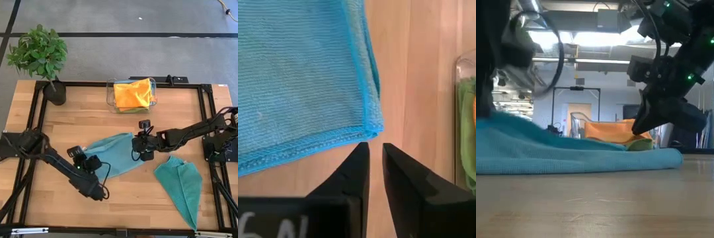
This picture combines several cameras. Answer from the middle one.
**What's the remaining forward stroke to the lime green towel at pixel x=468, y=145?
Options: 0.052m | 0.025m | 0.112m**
0.112m

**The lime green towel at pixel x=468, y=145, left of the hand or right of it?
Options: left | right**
right

